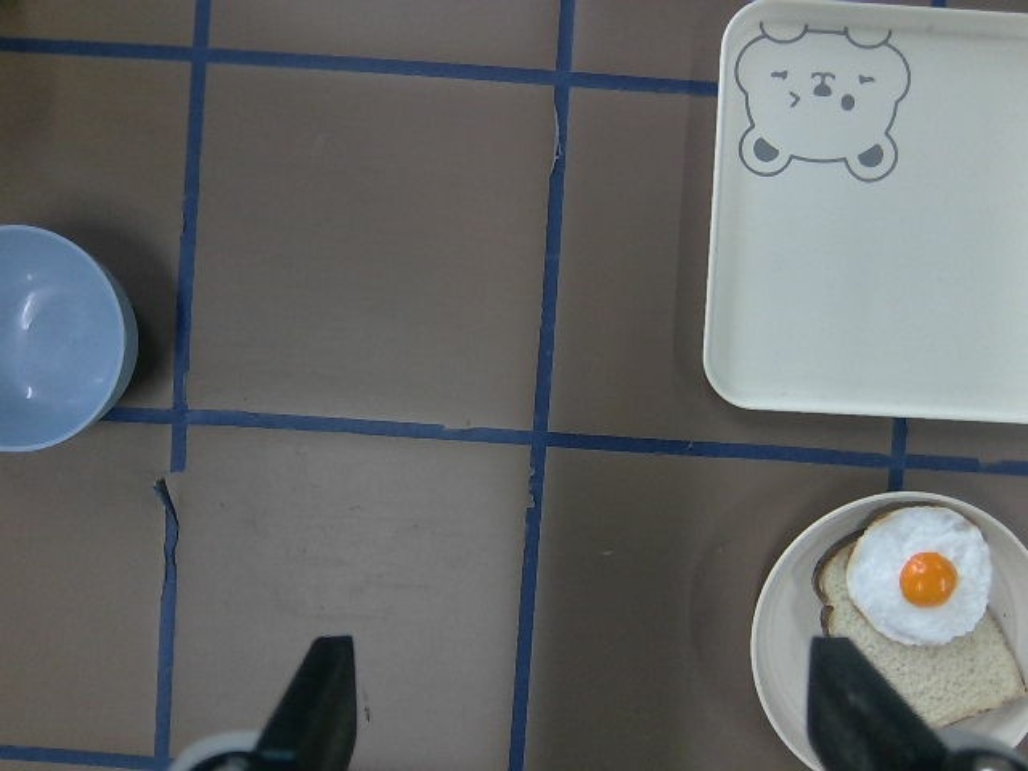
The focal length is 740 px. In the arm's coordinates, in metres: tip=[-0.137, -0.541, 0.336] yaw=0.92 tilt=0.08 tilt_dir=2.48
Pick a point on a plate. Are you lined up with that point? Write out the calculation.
Plate: pixel (787, 617)
Spot straight below the gripper: (537, 462)
Error right in the image ≈ 0.166 m
Error up in the image ≈ -0.106 m
Image right, in the arm's axes = (cos(yaw), sin(yaw)) = (cos(0.92), sin(0.92)) = (0.606, 0.796)
Image up, in the arm's axes = (-sin(yaw), cos(yaw)) = (-0.796, 0.606)
Move = error right × image right + error up × image up = 0.166 × (0.606, 0.796) + (-0.106) × (-0.796, 0.606) = (0.185, 0.068) m
Target = tip + move = (-0.137, -0.541) + (0.185, 0.068) = (0.048, -0.473) m
Length of the move = √(0.185² + 0.068²) = 0.197 m
Lined up (within 0.02 m)? 0.197 ≥ 0.02, so no
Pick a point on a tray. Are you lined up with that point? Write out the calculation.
Tray: pixel (869, 273)
Spot straight below the gripper: (537, 462)
Error right in the image ≈ 0.223 m
Error up in the image ≈ 0.123 m
Image right, in the arm's axes = (cos(yaw), sin(yaw)) = (cos(0.92), sin(0.92)) = (0.606, 0.796)
Image up, in the arm's axes = (-sin(yaw), cos(yaw)) = (-0.796, 0.606)
Move = error right × image right + error up × image up = 0.223 × (0.606, 0.796) + 0.123 × (-0.796, 0.606) = (0.037, 0.252) m
Target = tip + move = (-0.137, -0.541) + (0.037, 0.252) = (-0.100, -0.289) m
Length of the move = √(0.037² + 0.252²) = 0.255 m
Lined up (within 0.02 m)? 0.255 ≥ 0.02, so no
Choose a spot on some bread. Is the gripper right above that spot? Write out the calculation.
Bread: pixel (969, 675)
Spot straight below the gripper: (537, 462)
Error right in the image ≈ 0.278 m
Error up in the image ≈ -0.141 m
Image right, in the arm's axes = (cos(yaw), sin(yaw)) = (cos(0.92), sin(0.92)) = (0.606, 0.796)
Image up, in the arm's axes = (-sin(yaw), cos(yaw)) = (-0.796, 0.606)
Move = error right × image right + error up × image up = 0.278 × (0.606, 0.796) + (-0.141) × (-0.796, 0.606) = (0.281, 0.136) m
Target = tip + move = (-0.137, -0.541) + (0.281, 0.136) = (0.144, -0.405) m
Length of the move = √(0.281² + 0.136²) = 0.312 m
Lined up (within 0.02 m)? 0.312 ≥ 0.02, so no
